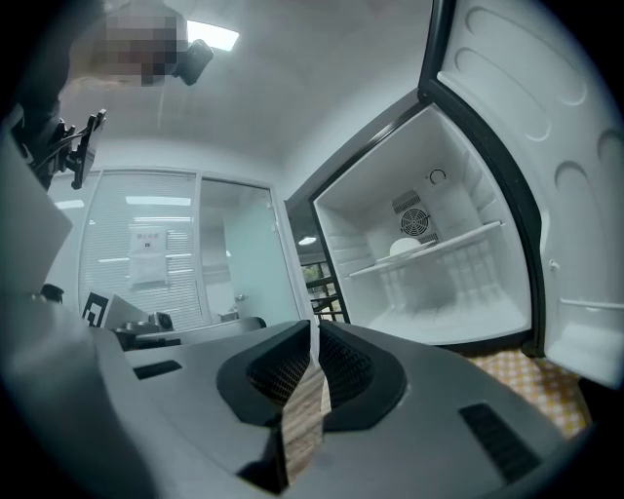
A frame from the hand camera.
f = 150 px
How much farther from the camera is the spot at (241, 269) than the spot at (448, 241)? Tell me briefly.
Looks like 1.21 meters.

Give the depth of the spot at (373, 297) relative to the camera. Tell me briefly.
0.43 meters from the camera.

camera to the spot at (337, 119) distance pls
Answer in a sentence.
The depth is 1.31 meters.

distance camera the spot at (288, 229)
Tell me briefly.
Roughly 1.86 meters from the viewpoint.

